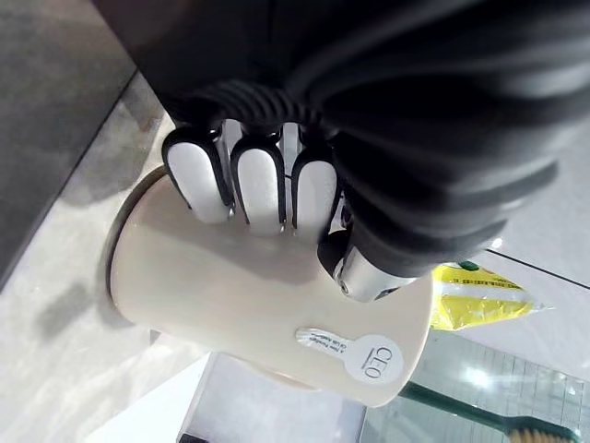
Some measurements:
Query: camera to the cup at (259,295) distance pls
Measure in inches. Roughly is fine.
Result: roughly 5 inches
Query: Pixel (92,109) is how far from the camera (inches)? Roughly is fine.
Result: roughly 4 inches
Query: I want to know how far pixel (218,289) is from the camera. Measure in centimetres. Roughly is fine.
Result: roughly 13 centimetres
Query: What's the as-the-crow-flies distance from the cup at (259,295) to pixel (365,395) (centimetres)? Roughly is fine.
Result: roughly 7 centimetres
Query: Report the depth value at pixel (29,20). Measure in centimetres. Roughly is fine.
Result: roughly 7 centimetres
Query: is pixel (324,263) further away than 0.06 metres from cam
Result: yes
